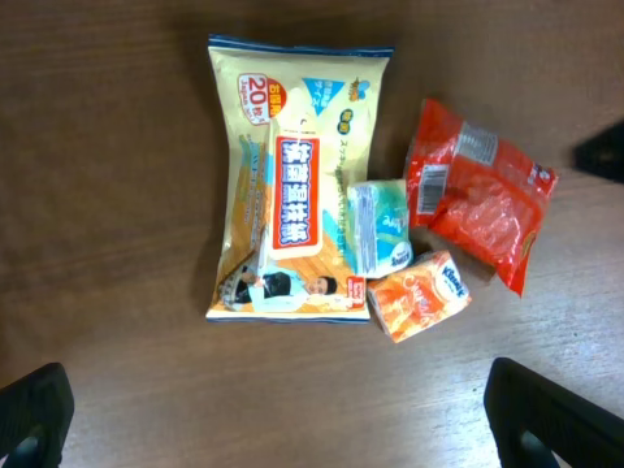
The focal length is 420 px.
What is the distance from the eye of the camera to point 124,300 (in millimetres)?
343

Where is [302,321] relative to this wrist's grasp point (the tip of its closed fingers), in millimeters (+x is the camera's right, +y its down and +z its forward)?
(-1, 43, 273)

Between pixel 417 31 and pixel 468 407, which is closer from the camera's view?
pixel 417 31

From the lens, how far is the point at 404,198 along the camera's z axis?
33.7 centimetres

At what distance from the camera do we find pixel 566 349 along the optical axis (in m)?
0.415

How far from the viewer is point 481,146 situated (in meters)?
0.342

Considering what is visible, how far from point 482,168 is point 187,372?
0.297 m

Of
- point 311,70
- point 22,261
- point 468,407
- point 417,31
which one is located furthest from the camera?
point 468,407

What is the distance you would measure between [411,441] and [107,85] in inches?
16.14

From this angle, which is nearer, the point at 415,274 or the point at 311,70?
the point at 311,70

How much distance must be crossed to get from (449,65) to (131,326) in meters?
0.351

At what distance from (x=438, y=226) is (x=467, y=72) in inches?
5.44

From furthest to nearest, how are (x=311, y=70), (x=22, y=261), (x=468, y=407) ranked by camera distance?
(x=468, y=407), (x=22, y=261), (x=311, y=70)

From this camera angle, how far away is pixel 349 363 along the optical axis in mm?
380

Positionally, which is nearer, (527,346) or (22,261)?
(22,261)

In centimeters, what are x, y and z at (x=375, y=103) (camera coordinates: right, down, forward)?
(4.9, -10.2, 33.5)

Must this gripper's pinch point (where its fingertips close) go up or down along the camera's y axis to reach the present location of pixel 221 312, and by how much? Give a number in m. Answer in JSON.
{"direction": "down", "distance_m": 0.029}

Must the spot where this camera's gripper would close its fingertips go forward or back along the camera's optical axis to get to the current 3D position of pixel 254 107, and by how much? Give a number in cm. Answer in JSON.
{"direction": "forward", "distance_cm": 20.2}

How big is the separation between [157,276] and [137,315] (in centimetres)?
3.8

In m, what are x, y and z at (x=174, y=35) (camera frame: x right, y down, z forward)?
(-0.111, -0.160, 0.332)

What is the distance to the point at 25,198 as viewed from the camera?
323mm

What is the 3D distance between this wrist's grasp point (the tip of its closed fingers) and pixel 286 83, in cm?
24.5

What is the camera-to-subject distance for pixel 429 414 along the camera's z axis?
0.397 m

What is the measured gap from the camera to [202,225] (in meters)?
0.348

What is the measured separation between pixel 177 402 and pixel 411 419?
21.3 cm

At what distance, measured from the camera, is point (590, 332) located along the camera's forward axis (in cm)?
41.7

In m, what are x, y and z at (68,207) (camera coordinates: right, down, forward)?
(-0.199, -0.022, 0.329)
